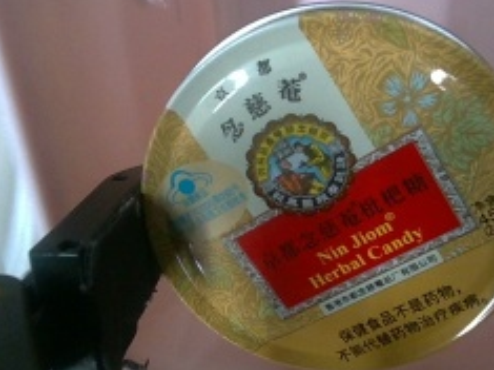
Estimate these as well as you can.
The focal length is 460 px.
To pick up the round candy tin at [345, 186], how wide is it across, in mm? 67 millimetres
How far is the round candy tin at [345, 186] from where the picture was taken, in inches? 3.1 inches
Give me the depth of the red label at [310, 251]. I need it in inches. 3.2 inches
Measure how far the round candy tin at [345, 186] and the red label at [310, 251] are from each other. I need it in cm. 1.4 centimetres
